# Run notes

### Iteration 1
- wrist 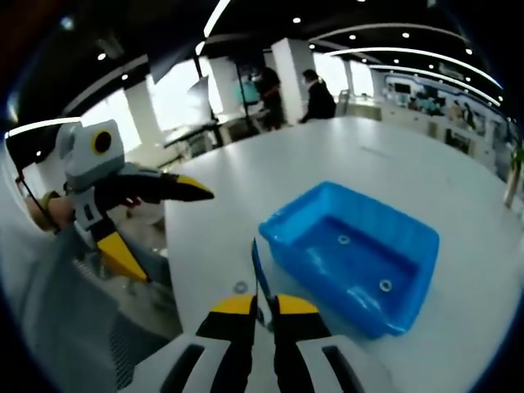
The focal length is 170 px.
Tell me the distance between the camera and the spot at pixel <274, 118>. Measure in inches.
88.6 in.

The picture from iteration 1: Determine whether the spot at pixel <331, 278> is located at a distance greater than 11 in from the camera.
No.


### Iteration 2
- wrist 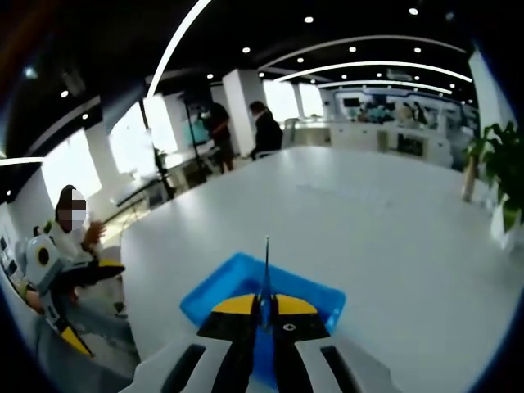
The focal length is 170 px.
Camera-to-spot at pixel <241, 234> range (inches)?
15.1 in.

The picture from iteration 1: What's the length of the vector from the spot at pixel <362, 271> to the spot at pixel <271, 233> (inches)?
4.4 in.


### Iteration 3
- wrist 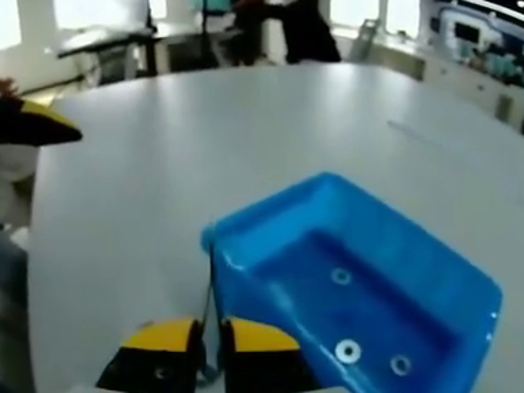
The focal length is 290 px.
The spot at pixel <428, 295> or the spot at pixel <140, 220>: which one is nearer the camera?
The spot at pixel <428, 295>.

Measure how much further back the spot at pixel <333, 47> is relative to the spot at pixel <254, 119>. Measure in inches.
48.5 in.

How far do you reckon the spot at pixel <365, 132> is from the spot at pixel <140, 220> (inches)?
14.5 in.

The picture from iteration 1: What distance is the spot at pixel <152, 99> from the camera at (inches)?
102.3 in.

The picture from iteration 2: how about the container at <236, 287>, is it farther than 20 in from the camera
No.

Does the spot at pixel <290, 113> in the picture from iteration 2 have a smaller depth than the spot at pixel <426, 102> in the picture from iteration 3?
No.

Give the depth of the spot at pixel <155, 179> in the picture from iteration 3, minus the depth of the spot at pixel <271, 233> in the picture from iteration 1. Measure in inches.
5.1 in.

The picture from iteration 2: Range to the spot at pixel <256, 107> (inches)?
67.6 in.

